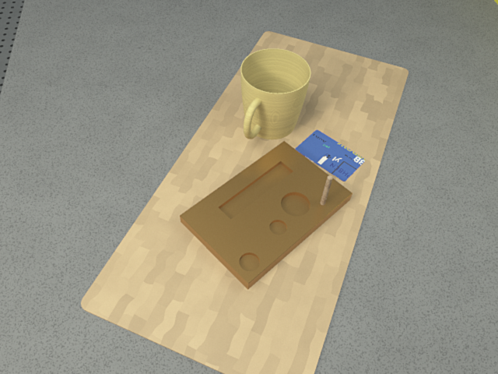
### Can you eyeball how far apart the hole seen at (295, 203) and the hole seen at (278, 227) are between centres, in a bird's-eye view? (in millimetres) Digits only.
41

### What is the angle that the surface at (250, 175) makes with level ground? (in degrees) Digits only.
0

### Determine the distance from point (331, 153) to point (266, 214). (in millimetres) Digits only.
150

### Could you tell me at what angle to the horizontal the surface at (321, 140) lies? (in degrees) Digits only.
0

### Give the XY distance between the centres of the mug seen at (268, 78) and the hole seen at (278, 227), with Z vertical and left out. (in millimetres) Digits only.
194

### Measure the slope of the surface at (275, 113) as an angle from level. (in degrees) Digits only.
85

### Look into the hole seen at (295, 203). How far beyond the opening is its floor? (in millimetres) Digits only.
7

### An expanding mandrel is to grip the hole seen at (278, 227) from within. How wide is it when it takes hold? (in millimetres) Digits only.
21

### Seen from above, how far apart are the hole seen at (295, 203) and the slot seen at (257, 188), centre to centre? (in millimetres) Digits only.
53

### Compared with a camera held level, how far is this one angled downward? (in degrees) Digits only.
53

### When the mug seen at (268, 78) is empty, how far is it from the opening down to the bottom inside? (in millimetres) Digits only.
92

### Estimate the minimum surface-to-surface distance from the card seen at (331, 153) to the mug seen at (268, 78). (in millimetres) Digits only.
23

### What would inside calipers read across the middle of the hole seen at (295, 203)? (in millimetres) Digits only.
37

